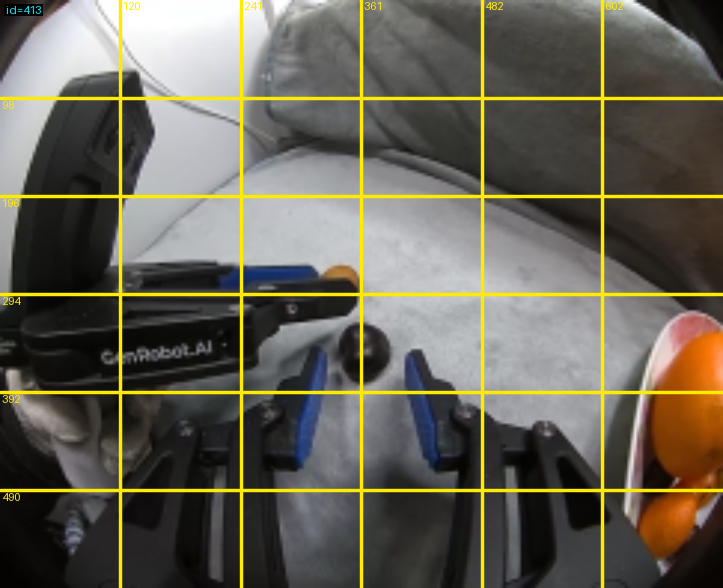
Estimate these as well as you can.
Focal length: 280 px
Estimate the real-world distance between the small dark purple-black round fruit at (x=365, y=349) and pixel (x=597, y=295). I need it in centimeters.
15.3
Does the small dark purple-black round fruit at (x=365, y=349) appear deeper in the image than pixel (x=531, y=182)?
Nope
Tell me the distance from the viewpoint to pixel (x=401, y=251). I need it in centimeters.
18.7
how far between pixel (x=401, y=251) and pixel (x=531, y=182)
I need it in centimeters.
11.9
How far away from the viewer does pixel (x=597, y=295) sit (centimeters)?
13.4
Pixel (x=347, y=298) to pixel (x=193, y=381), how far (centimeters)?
11.5
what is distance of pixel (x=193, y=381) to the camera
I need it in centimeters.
14.5
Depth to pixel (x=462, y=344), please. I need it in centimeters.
13.7
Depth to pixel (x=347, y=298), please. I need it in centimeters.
13.5
